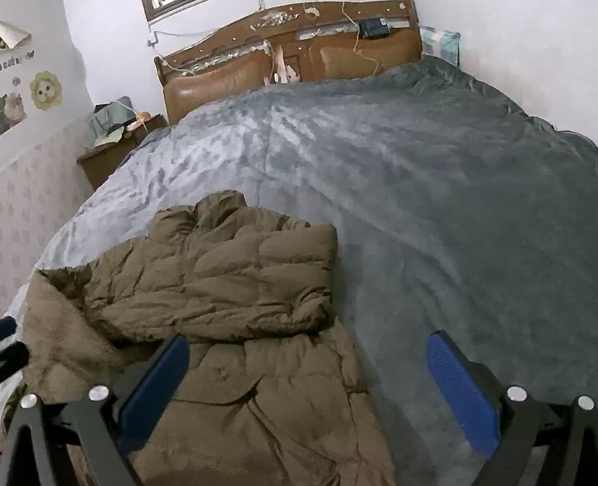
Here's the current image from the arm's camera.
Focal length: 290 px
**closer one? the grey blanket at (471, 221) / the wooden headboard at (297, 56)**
The grey blanket.

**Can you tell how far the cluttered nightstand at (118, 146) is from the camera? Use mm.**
1583 mm.

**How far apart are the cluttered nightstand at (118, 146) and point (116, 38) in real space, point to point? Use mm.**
909 mm.

